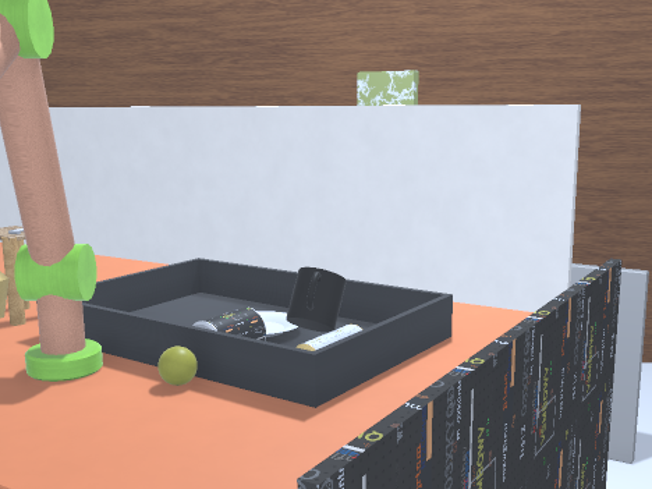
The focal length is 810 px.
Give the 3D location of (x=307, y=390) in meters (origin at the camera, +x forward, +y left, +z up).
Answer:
(1.091, 0.025, -0.197)

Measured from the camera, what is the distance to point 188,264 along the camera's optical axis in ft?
5.574

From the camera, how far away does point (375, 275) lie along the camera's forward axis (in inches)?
73.20

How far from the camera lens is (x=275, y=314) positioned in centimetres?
149.0

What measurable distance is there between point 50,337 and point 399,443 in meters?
0.671

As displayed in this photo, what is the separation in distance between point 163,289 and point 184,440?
2.283ft

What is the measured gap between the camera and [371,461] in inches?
27.44

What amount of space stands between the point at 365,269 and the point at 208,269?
1.229 feet

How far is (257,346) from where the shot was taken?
3.715ft

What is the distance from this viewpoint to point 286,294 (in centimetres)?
159.7

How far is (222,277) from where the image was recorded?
169.1 cm

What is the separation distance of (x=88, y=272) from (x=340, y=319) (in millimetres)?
489

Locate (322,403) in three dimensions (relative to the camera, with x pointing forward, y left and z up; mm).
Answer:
(1100, 5, -216)

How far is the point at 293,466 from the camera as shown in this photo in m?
0.915
